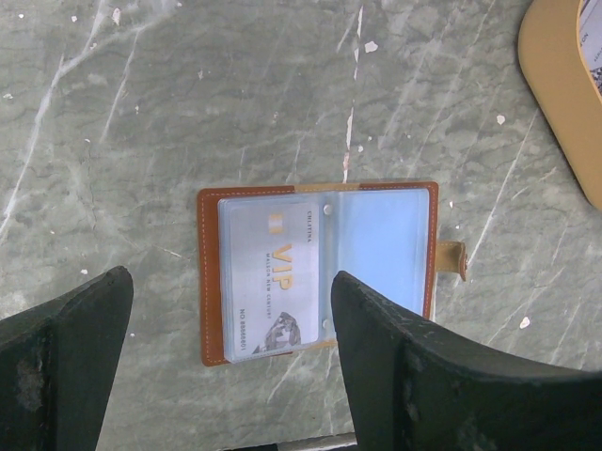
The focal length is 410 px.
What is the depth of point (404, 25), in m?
0.246
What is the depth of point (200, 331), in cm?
23.8
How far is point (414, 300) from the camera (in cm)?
26.8
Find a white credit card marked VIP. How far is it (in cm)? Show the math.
Position in the image: (274, 229)
Endpoints: (273, 203), (279, 349)
Apparent size = √((279 - 273)² + (349 - 203)²) = 146 px
Actual size ≈ 8.6 cm
Distance = focal length × actual size / apparent size = 410 × 8.6 / 146 = 24.2 cm
